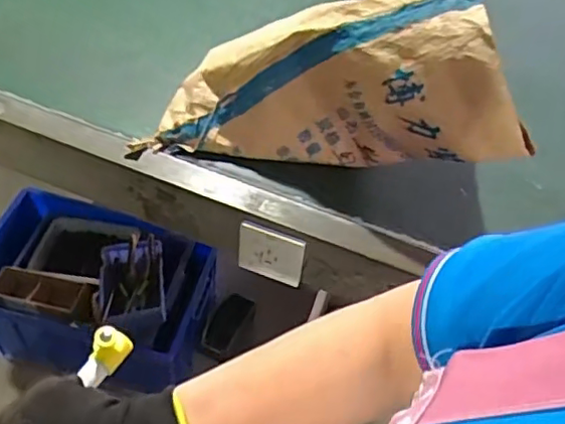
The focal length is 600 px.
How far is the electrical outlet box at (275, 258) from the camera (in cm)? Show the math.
Edges: (238, 241), (303, 265)
Actual span ≈ 9.1 cm
Span in the image = √((303 - 238)² + (265 - 241)²) = 69 px
Distance from the camera = focal length × actual span / span in the image = 600 × 9.1 / 69 = 79.1 cm
